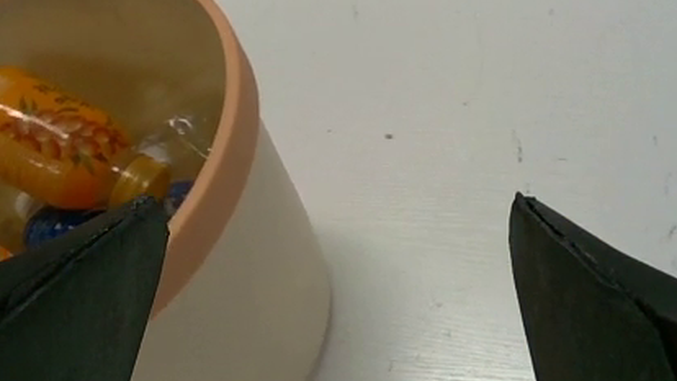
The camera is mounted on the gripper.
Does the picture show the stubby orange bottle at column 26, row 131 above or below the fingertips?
The stubby orange bottle at column 26, row 131 appears above the fingertips in the picture.

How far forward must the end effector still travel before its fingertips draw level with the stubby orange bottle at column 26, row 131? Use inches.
That'd be 5.7 inches.

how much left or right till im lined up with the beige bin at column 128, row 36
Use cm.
Around 13.9 centimeters to the left.

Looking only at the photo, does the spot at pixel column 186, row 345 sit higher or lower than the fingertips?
The spot at pixel column 186, row 345 is lower in the photo.

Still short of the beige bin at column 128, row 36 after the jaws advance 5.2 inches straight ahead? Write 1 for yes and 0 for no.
1

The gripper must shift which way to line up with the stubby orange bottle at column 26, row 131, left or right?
The stubby orange bottle at column 26, row 131? left.

